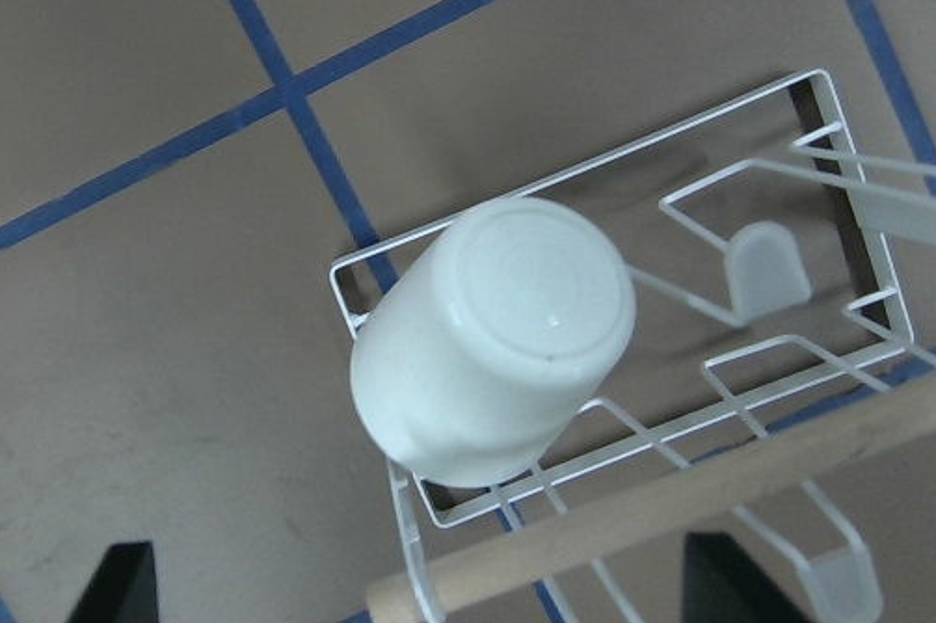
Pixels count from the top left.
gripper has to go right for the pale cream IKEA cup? Yes
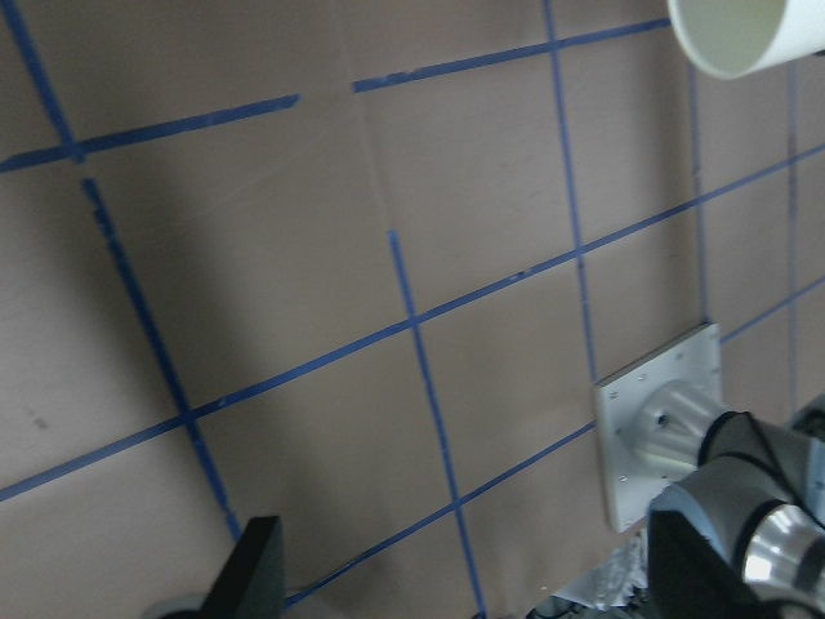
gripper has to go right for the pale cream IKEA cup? Yes
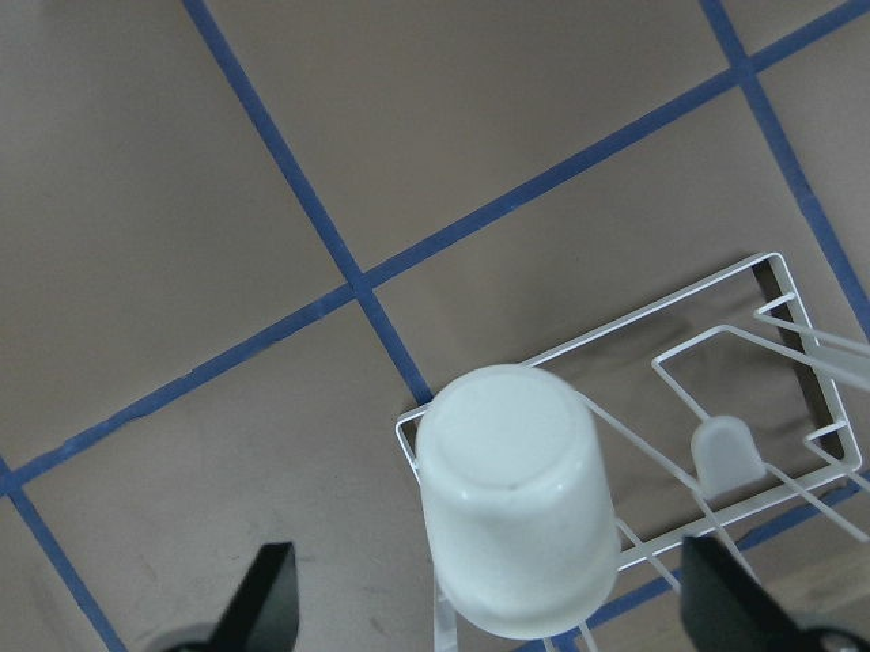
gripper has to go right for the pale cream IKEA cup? Yes
